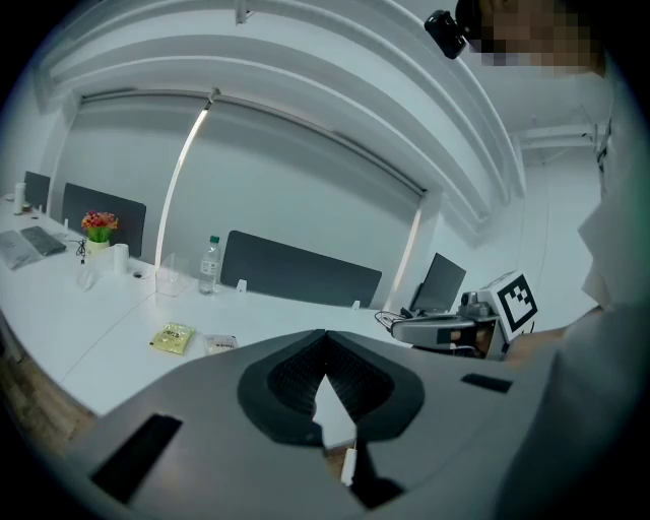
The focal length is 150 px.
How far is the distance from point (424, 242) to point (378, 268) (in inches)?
17.26

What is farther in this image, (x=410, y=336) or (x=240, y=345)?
(x=240, y=345)

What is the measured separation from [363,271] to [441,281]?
57.8 cm

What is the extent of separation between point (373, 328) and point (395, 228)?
822 millimetres

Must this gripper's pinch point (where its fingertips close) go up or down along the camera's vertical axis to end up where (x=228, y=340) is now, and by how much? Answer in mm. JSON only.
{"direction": "down", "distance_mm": 164}

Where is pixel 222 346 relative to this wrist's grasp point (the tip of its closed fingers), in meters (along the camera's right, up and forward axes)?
(-0.247, -0.161, 0.181)

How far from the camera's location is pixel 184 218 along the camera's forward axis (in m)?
0.687

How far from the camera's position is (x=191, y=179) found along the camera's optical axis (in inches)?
25.87

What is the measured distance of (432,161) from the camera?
955 millimetres

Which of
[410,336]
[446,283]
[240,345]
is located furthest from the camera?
[446,283]

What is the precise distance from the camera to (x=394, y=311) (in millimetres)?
1199

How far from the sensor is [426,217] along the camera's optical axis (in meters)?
1.141

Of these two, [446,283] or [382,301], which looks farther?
[382,301]

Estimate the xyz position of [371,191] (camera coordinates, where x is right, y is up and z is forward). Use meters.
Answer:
(0.332, 0.463, 1.026)

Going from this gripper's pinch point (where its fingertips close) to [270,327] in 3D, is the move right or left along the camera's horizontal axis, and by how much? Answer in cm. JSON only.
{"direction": "left", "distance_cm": 18.4}

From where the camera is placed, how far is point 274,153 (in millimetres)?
782

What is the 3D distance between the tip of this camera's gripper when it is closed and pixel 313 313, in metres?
0.574

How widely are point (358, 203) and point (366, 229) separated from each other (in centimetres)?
18.9

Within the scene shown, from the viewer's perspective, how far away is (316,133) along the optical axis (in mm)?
827

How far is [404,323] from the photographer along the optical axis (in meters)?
0.183

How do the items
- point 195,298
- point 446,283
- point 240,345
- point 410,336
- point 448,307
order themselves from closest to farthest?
point 410,336 < point 240,345 < point 195,298 < point 446,283 < point 448,307

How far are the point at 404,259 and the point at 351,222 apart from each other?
1.994 ft

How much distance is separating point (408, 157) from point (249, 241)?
1.116 metres

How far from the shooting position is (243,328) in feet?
1.323

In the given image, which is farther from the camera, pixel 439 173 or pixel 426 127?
pixel 439 173

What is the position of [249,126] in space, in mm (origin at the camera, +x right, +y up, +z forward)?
(-448, 772, 696)

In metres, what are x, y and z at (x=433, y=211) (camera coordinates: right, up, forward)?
(0.892, 0.365, 1.086)
